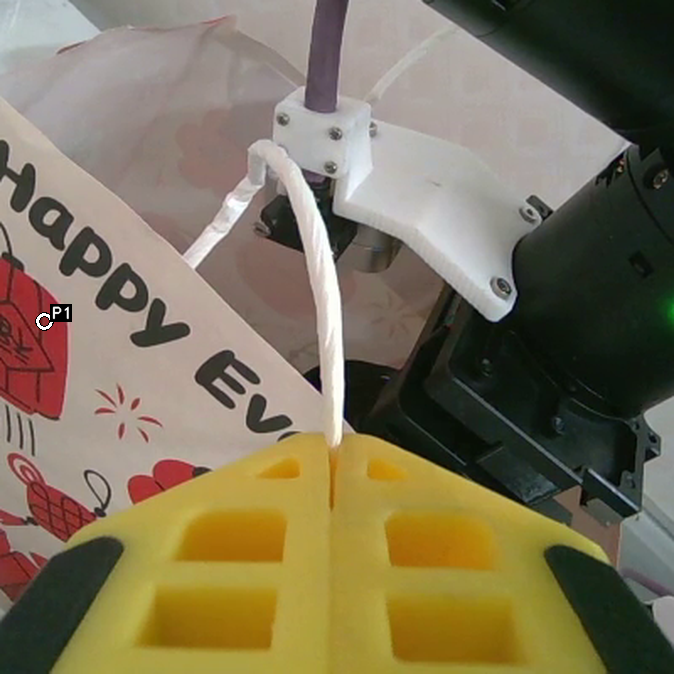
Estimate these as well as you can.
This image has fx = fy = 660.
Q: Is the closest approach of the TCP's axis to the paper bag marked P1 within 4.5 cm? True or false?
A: false
